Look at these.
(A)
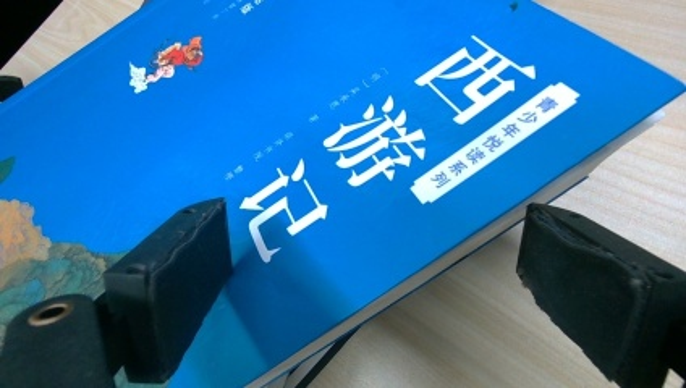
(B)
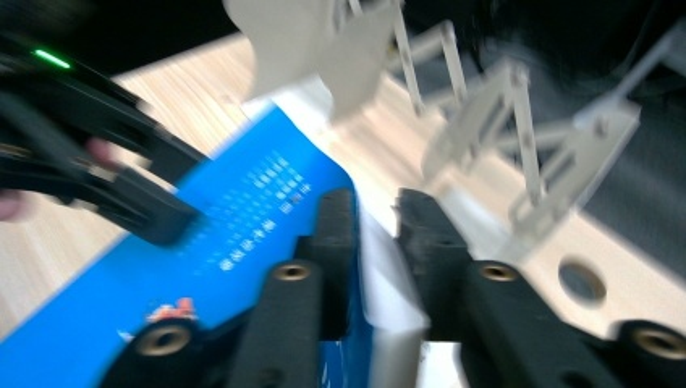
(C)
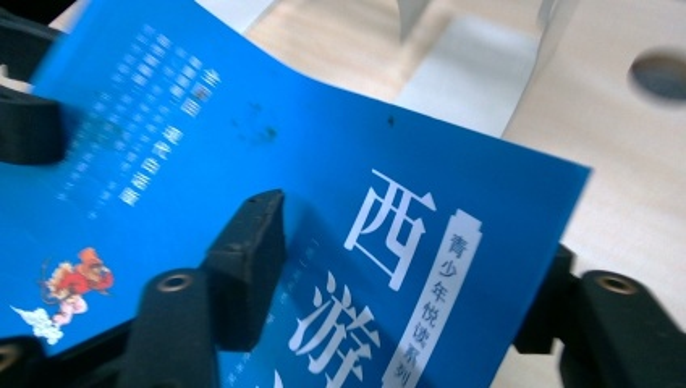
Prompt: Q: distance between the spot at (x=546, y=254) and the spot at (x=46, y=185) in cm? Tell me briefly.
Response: About 15.7 cm, straight-line.

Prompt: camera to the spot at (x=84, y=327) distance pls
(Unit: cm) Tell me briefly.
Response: Somewhere near 13.6 cm.

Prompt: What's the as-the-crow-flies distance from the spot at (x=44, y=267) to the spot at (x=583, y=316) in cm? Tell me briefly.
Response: Just about 17.5 cm.

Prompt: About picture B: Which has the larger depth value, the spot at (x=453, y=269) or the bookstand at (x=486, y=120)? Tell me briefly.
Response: The bookstand at (x=486, y=120), I'd say.

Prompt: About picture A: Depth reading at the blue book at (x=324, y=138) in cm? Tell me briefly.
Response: It's 10.7 cm away.

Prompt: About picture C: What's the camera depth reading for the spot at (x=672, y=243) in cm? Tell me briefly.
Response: Its depth is about 20.7 cm.

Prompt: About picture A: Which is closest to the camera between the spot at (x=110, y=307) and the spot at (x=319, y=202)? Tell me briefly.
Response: Pretty sure it's the spot at (x=110, y=307).

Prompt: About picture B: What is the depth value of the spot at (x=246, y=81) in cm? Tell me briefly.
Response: That's 47.7 cm.

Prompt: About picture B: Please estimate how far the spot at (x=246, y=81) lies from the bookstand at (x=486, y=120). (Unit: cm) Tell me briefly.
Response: Estimated: 31.3 cm.

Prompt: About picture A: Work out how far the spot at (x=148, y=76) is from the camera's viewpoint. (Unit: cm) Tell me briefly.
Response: Looks like 16.0 cm.

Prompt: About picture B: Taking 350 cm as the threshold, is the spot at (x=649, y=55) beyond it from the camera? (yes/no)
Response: No.

